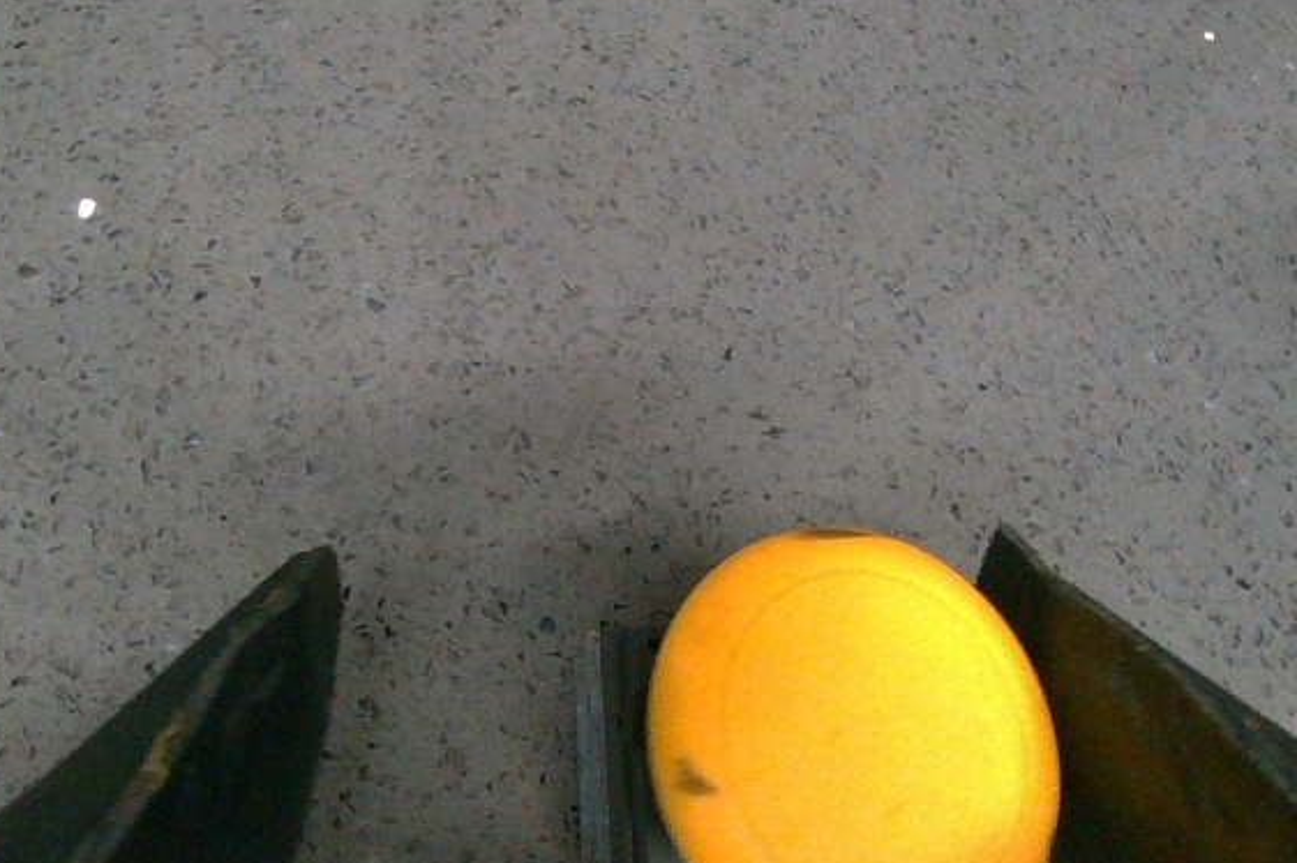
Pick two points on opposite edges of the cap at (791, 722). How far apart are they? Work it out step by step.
Physical size ≈ 3.6 cm
Endpoints: (647, 722), (1051, 722)
Size in pixels = 1051 - 647 = 404 px
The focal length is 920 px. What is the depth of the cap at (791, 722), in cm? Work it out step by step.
Distance from the camera = focal length × physical size / size in pixels = 920 × 3.6 / 404 = 8.2 cm
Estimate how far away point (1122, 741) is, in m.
0.076
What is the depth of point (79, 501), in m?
0.146
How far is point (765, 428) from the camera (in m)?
0.172
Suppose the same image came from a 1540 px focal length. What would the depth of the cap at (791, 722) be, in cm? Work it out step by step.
Distance from the camera = focal length × physical size / size in pixels = 1540 × 3.6 / 404 = 13.7 cm
